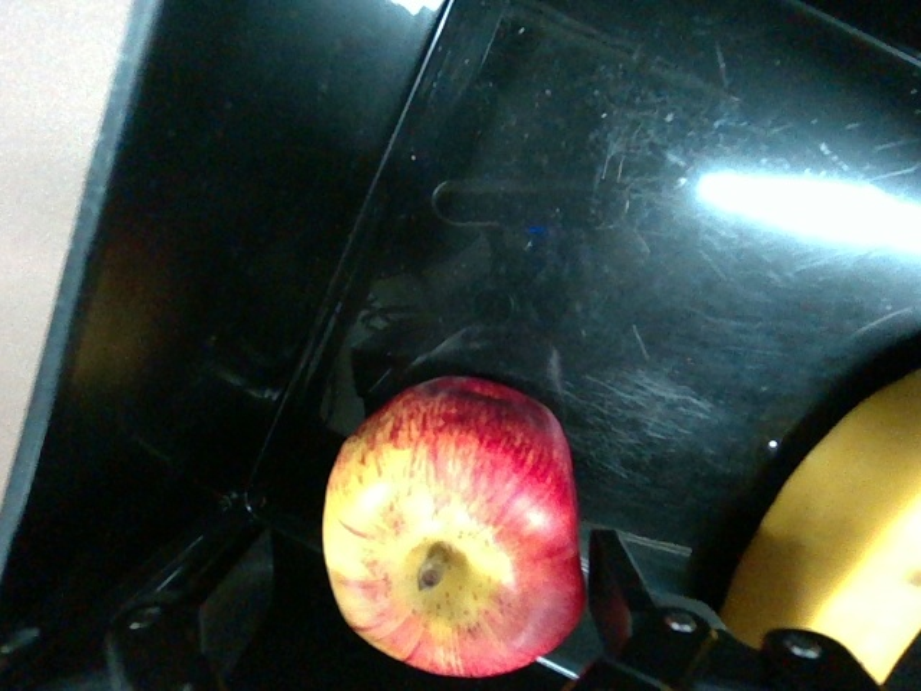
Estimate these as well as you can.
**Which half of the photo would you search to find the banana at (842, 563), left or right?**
Right

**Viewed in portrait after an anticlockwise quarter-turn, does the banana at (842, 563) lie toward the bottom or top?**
Top

